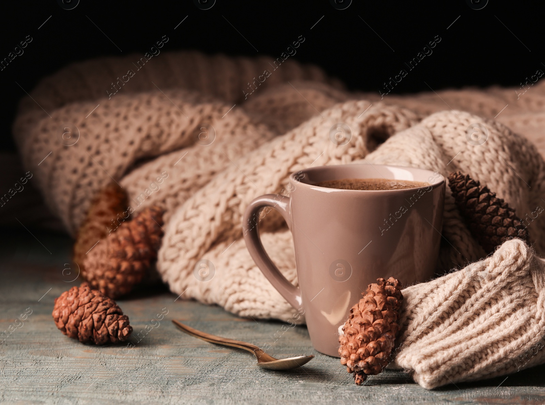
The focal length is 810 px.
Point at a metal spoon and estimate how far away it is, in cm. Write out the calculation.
Position in the image: (249, 347)
Endpoints: (172, 320), (306, 363)
Size in the image = sqrt((306 - 172)**2 + (363 - 320)**2) = 141 px
Physical size ~ 7.8 cm
Depth = focal length * physical size / size in the image = 810 * 7.8 / 141 = 44.8 cm
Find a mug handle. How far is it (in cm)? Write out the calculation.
Position in the image: (259, 246)
Endpoints: (258, 197), (294, 307)
Size in the image = sqrt((294 - 258)**2 + (307 - 197)**2) = 116 px
Physical size ~ 6.8 cm
Depth = focal length * physical size / size in the image = 810 * 6.8 / 116 = 47.5 cm
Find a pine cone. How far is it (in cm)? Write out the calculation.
Position in the image: (372, 330)
Endpoints: (354, 380), (390, 277)
Size in the image = sqrt((390 - 354)**2 + (380 - 277)**2) = 109 px
Physical size ~ 5.6 cm
Depth = focal length * physical size / size in the image = 810 * 5.6 / 109 = 41.6 cm
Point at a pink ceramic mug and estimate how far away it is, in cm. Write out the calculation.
Position in the image: (350, 239)
Endpoints: (270, 282), (444, 189)
Size in the image = sqrt((444 - 270)**2 + (282 - 189)**2) = 197 px
Physical size ~ 10.7 cm
Depth = focal length * physical size / size in the image = 810 * 10.7 / 197 = 44.0 cm
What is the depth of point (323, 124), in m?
0.551
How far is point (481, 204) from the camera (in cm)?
46.5
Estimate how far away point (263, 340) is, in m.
0.483
